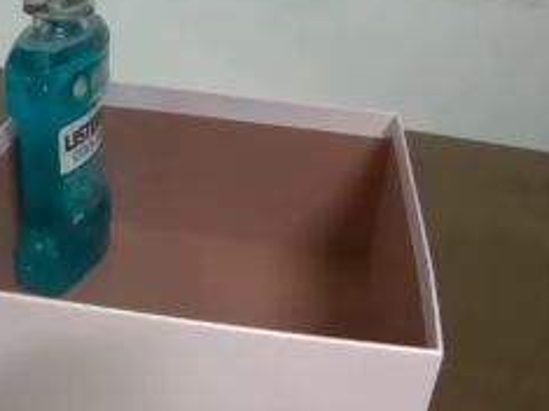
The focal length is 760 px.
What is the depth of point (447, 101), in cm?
60.3
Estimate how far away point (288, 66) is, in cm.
62.0
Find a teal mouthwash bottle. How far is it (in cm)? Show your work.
Position in the image: (59, 54)
Endpoints: (13, 116), (102, 114)
Size in pixels = √((102 - 13)² + (116 - 114)²) = 89 px
Real size ≈ 4.1 cm
Depth = focal length · real size / size in pixels = 760 · 4.1 / 89 = 35.0 cm
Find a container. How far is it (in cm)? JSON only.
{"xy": [220, 379], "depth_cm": 25.2}
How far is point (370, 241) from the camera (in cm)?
43.4
